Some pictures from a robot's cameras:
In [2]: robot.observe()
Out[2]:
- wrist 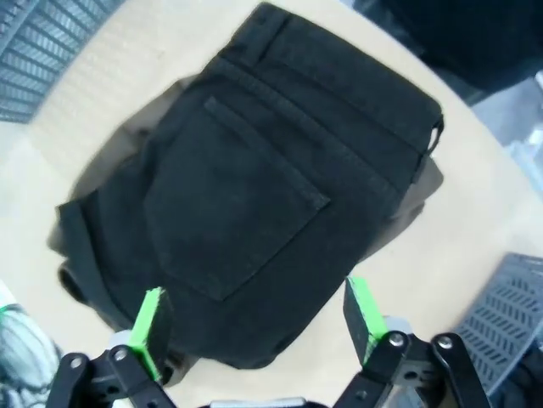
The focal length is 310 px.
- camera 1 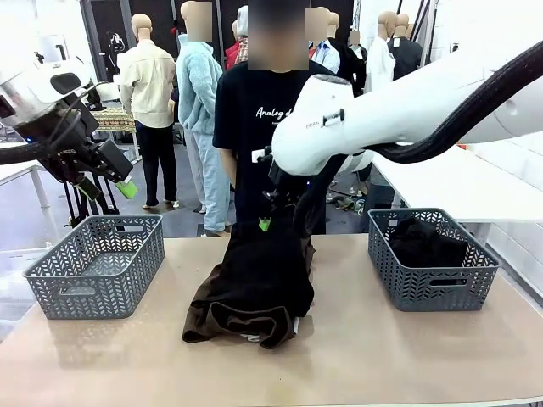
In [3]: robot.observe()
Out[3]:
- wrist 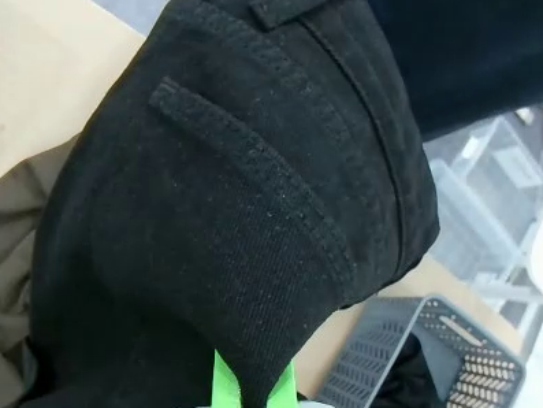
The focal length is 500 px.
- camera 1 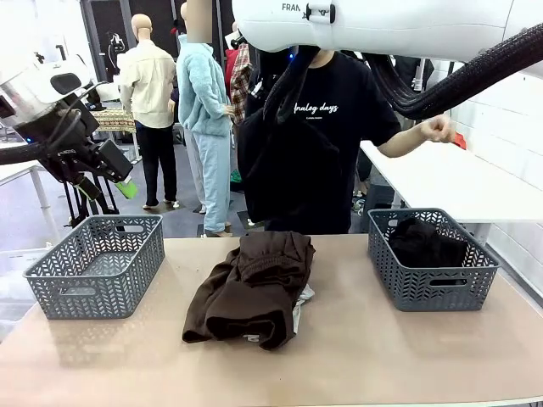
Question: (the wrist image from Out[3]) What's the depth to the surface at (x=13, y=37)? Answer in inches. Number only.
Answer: 20.6

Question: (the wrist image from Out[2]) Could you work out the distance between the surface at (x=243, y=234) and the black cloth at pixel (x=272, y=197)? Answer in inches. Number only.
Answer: 1.3

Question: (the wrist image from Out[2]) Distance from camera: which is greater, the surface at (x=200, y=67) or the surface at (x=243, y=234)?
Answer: surface at (x=200, y=67)

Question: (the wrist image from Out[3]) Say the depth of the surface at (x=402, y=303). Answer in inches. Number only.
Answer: 22.5

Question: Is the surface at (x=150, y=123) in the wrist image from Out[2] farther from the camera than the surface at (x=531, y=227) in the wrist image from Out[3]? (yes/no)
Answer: no

